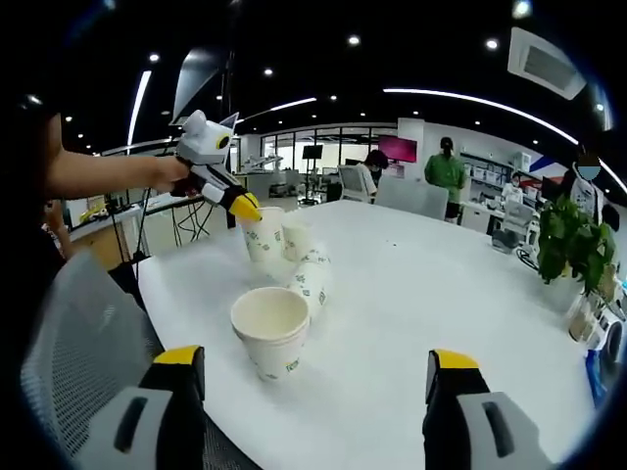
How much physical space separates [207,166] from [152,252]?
191.0 centimetres

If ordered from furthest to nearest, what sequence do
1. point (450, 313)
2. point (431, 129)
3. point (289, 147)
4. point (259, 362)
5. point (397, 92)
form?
1. point (289, 147)
2. point (431, 129)
3. point (397, 92)
4. point (450, 313)
5. point (259, 362)

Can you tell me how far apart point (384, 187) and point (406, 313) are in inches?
42.07

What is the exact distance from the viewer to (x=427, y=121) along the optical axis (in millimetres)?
3722

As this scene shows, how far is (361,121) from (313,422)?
5.75 m

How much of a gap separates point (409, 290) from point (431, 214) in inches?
33.56

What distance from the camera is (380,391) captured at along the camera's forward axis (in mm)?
181

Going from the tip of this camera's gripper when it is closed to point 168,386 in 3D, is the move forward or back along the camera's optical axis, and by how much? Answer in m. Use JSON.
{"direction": "back", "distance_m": 0.076}

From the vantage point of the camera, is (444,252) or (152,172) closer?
(152,172)

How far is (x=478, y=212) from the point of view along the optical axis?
81.33 inches

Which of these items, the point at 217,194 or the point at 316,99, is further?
the point at 316,99

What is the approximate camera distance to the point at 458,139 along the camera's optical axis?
11.434 ft

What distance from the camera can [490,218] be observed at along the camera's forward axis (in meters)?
1.97

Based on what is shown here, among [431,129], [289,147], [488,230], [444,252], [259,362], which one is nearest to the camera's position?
[259,362]

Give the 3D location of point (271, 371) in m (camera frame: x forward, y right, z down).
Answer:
(0.185, -0.044, 0.127)

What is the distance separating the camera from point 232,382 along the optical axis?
18.4 cm

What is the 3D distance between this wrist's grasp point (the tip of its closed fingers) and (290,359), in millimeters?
84

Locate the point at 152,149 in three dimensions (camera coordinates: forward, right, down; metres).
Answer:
(3.943, -4.564, -2.835)

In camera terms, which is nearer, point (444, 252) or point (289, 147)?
point (444, 252)

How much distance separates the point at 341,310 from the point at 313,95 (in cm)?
462.6

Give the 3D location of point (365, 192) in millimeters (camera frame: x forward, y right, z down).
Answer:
(2048, 536, -598)

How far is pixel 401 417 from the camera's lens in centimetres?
14.5

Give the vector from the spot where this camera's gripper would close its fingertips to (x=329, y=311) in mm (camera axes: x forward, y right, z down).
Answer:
(186, 13, 42)

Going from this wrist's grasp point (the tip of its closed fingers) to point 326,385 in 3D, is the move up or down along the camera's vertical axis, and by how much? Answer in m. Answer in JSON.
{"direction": "down", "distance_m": 0.095}

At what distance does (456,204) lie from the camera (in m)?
1.92

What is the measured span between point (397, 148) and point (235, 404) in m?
3.21

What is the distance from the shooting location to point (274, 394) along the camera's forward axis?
0.583 feet
